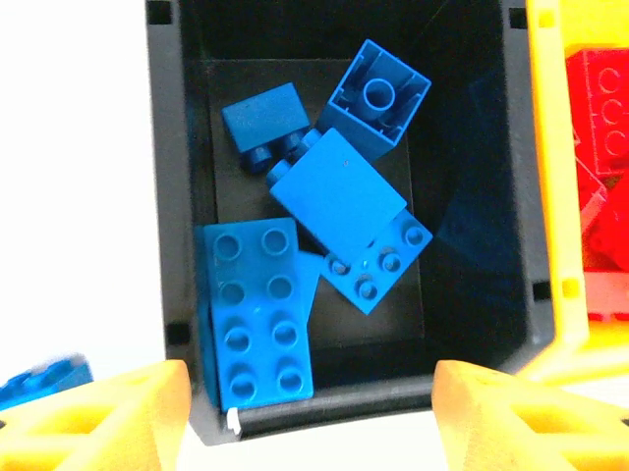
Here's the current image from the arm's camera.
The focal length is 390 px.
- If I stand where the camera is, which way do I move my hand to go from the upturned square brick located at (x=378, y=98) to the oblong eight-stud brick located at (x=256, y=314), left or right?
- left
- Tap the small brick located at (x=263, y=118) on its left side, camera view. Does the small brick located at (x=263, y=118) end up closer or farther, relative to the upturned square brick located at (x=378, y=98)?
- closer
